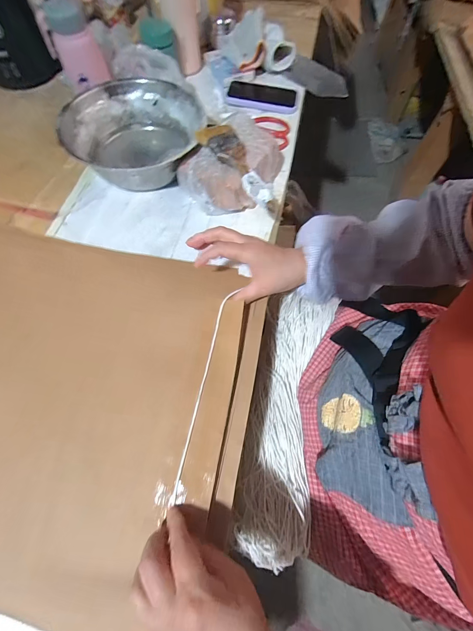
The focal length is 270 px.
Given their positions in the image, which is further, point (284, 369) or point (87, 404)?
point (284, 369)

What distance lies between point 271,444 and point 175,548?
18.9 centimetres

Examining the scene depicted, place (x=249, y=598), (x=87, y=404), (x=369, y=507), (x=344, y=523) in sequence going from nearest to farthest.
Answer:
(x=249, y=598) → (x=369, y=507) → (x=87, y=404) → (x=344, y=523)

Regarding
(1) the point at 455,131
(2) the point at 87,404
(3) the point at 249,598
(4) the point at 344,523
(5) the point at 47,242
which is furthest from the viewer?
(1) the point at 455,131

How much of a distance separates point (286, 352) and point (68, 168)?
1.673ft

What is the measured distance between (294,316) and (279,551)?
328 mm

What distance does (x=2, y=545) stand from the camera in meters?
0.24

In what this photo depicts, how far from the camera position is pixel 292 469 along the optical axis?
1.178 ft

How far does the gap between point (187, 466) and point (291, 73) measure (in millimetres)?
852

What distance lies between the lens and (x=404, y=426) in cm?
22.6

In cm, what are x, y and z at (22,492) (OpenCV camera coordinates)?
(-20.8, 17.2, 25.8)

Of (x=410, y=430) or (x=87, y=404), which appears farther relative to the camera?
(x=87, y=404)

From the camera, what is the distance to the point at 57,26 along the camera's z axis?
0.44 meters

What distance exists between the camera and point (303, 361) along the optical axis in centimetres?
42.1

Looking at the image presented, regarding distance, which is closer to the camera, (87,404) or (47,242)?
(87,404)

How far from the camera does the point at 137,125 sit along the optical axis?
513 mm

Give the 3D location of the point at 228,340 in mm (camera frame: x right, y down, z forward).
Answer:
(-9, 31, 329)

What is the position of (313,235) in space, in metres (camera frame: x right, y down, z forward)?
(0.093, -0.096, 0.320)

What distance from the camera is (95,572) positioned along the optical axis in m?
0.24

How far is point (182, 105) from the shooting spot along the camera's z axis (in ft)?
1.58

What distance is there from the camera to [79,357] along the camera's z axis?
1.034 ft

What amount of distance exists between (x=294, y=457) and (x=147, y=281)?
1.017 ft

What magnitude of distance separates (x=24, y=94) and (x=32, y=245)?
1.458ft
